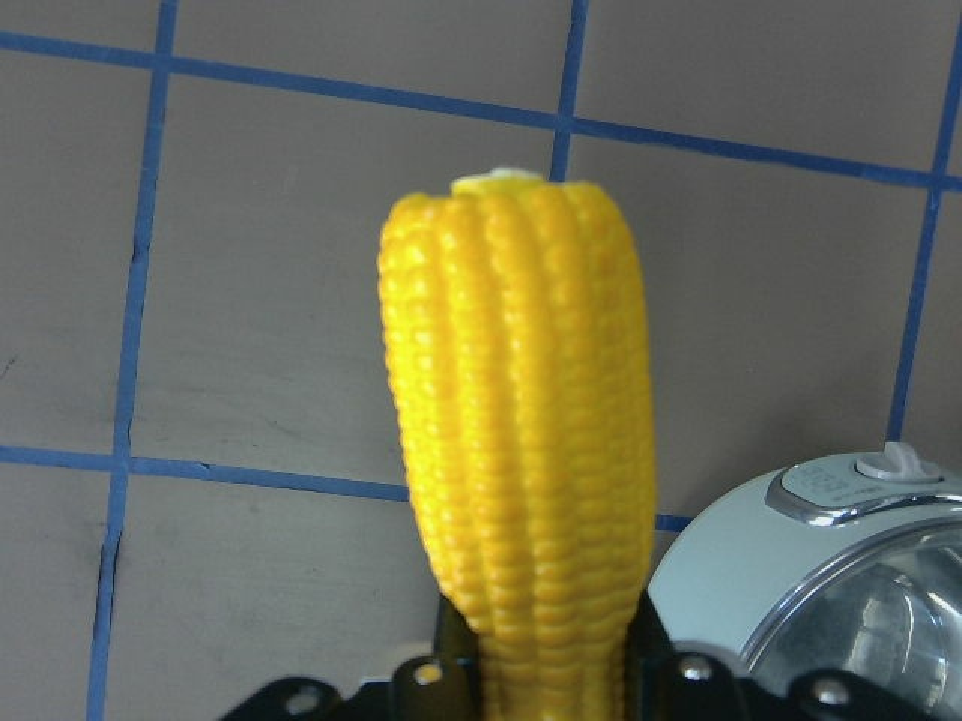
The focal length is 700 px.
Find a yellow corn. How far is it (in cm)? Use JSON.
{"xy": [519, 451], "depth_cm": 11.6}
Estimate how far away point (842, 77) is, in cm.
43.3
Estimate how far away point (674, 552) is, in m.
0.408
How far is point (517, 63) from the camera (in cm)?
41.9
